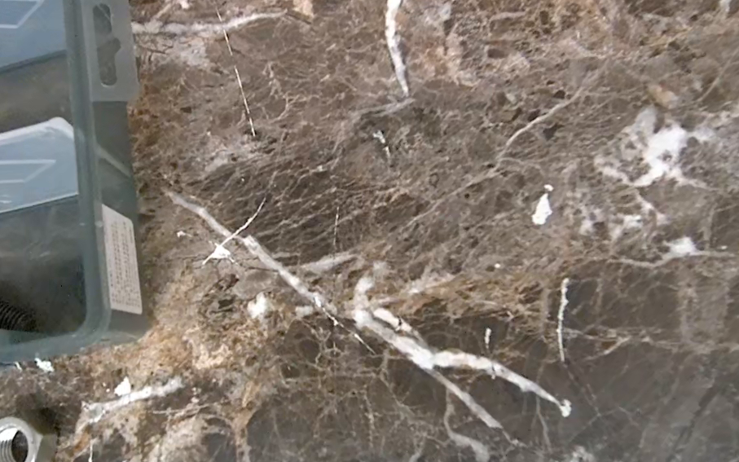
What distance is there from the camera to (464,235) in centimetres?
21.4

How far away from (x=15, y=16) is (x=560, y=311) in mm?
237

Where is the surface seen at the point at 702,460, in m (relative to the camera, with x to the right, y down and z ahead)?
(0.109, 0.072, 0.194)

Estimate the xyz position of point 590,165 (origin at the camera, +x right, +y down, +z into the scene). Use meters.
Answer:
(0.081, -0.022, 0.217)

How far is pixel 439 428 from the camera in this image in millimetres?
199

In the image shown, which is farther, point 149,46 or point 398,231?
point 149,46

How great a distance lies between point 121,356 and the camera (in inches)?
8.21

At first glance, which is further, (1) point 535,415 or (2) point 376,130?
(2) point 376,130

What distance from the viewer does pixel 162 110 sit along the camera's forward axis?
23.1 centimetres

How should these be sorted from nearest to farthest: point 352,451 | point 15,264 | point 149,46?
1. point 352,451
2. point 15,264
3. point 149,46

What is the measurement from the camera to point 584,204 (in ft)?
0.703

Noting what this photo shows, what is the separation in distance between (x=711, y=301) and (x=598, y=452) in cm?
6.3

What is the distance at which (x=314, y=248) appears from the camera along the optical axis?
8.46 inches

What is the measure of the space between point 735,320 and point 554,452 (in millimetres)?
75

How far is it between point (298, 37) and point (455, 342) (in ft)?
0.439

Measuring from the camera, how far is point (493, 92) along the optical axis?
22.6 centimetres

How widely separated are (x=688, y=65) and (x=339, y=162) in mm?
135

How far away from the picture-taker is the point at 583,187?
216 millimetres

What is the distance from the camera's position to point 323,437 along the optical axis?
19.9cm

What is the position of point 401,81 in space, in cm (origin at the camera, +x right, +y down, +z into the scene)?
(1.1, -5.6, 22.9)

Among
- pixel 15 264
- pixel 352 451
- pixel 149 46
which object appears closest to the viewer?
pixel 352 451

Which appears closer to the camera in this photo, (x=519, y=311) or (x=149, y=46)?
(x=519, y=311)

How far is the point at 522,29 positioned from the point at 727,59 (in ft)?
0.243
